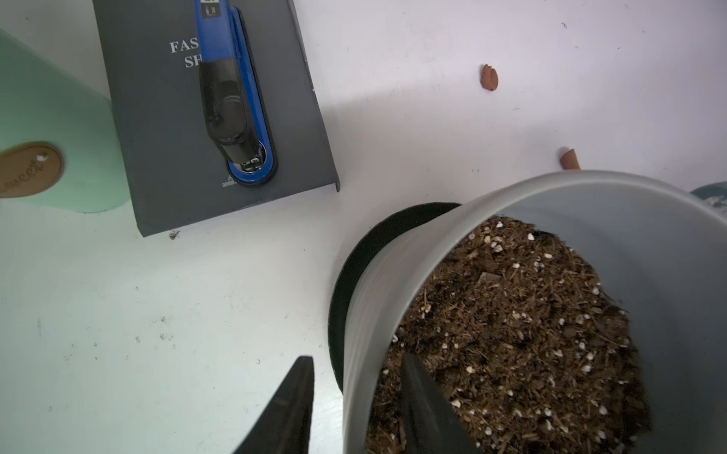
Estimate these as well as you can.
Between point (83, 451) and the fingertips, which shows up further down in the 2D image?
Point (83, 451).

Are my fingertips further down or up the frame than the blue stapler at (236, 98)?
Down.

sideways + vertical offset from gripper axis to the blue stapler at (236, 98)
Left 0.08 m, up 0.08 m.

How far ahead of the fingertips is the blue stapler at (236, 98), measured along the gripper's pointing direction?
0.13 m.

